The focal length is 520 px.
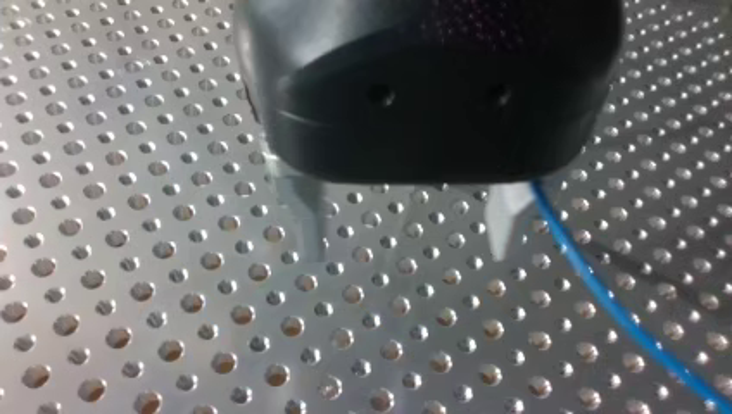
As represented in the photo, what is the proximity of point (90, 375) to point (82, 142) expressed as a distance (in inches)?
4.49

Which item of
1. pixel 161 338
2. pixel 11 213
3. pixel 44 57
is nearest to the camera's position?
pixel 161 338

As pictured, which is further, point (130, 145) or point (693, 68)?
point (693, 68)

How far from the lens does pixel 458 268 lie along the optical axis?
0.234 metres

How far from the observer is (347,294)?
21.9cm

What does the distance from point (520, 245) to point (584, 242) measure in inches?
1.30

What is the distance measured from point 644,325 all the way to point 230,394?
6.94 inches

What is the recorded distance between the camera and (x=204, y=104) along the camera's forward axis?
0.269m

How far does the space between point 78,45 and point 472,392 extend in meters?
0.264

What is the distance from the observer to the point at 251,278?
21.8cm

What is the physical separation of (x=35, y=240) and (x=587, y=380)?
23.2 cm

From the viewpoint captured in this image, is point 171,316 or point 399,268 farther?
point 399,268

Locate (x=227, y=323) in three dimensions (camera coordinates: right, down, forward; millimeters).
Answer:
(-57, 39, 205)

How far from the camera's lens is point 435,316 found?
219mm

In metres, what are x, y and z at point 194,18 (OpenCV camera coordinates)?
(-0.103, -0.120, 0.306)

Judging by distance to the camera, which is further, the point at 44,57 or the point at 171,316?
the point at 44,57

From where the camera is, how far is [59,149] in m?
0.241

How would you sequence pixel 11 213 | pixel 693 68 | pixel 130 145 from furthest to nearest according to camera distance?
pixel 693 68 → pixel 130 145 → pixel 11 213

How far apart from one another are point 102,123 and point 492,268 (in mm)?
197

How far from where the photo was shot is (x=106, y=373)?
0.618 feet

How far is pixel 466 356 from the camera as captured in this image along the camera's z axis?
211 millimetres

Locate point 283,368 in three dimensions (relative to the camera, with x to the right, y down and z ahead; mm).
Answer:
(-33, 55, 198)

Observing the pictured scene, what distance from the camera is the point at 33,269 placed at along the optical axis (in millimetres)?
208
